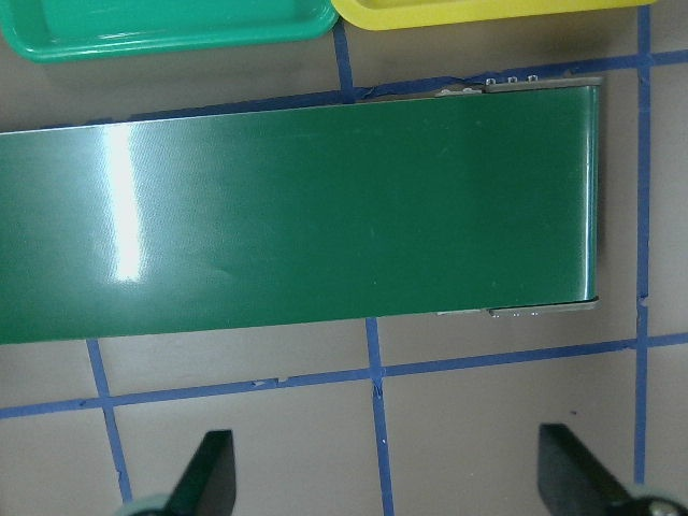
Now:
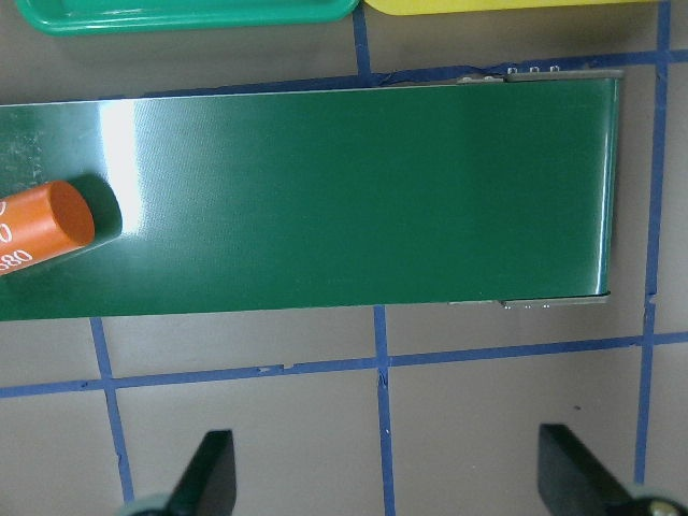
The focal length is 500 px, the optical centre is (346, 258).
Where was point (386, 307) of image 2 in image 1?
[378, 320]
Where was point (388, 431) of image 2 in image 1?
[384, 440]
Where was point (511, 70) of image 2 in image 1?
[489, 81]
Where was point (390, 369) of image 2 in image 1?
[384, 379]
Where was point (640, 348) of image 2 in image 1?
[634, 351]
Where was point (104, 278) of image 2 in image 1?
[96, 300]
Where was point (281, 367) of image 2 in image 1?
[275, 380]
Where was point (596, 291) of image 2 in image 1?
[584, 297]
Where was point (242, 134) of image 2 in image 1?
[225, 155]
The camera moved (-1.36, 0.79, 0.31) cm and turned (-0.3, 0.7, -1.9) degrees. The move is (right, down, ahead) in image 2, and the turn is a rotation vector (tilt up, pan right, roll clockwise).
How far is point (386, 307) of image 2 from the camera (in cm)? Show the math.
Match in image 1: (378, 320)
Lens distortion: small
Corrected for the turn = (378, 320) rotated by (0.3, -0.7, 1.9) degrees = (370, 318)
Parallax in x = 370 - 386 = -16 px
Pixels from centre = 370 - 346 = 24 px
Depth = (focal length * move right - pixels from centre * move ahead) / parallax = (500 * (-1.36) - 24 * 0.31) / (-16) = (-680 - 7.44) / (-16) = -687.44 / (-16) = 43.0 cm
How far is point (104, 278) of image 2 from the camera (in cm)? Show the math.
Match in image 1: (96, 300)
Lens distortion: small
Corrected for the turn = (96, 300) rotated by (0.3, -0.7, 1.9) degrees = (87, 289)
Parallax in x = 87 - 104 = -17 px
Pixels from centre = 87 - 346 = -259 px
Depth = (focal length * move right - pixels from centre * move ahead) / parallax = (500 * (-1.36) - (-259) * 0.31) / (-17) = (-680 - (-80.29)) / (-17) = -599.71 / (-17) = 35.3 cm
